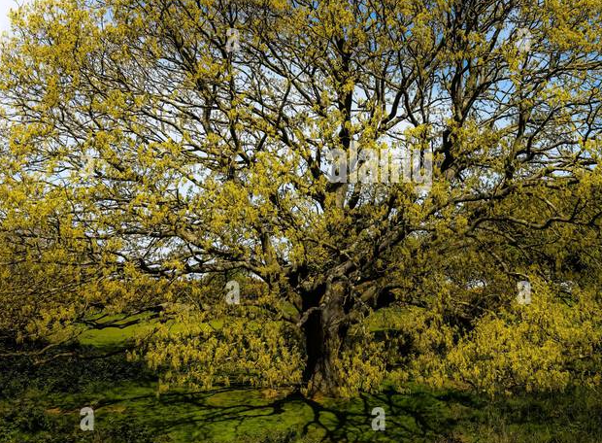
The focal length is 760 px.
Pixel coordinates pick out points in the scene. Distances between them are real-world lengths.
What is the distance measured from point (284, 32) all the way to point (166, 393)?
13.5m

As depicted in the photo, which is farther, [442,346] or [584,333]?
[442,346]

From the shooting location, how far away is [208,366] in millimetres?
19307

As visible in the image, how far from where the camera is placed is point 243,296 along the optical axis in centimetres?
2140

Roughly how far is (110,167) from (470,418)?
43.7ft

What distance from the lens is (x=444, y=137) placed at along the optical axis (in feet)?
74.7

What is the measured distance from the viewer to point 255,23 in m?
22.7

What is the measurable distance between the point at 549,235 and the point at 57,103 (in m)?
14.2

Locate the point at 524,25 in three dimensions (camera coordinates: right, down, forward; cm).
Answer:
(617, -541, 2040)

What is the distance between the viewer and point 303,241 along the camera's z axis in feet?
62.4

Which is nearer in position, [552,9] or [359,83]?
[552,9]

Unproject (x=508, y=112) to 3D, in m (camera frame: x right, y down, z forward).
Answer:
(5.97, -3.15, 21.36)

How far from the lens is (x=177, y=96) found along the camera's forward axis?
23343mm

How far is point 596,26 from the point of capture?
63.9 ft

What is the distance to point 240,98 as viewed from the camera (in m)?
22.6

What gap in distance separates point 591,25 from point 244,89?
33.7ft

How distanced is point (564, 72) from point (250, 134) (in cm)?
947

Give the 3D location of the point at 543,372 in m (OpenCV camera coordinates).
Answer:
(5.68, 3.54, 17.39)

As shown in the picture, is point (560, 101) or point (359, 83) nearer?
point (560, 101)

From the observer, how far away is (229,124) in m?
22.4

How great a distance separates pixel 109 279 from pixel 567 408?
14685mm
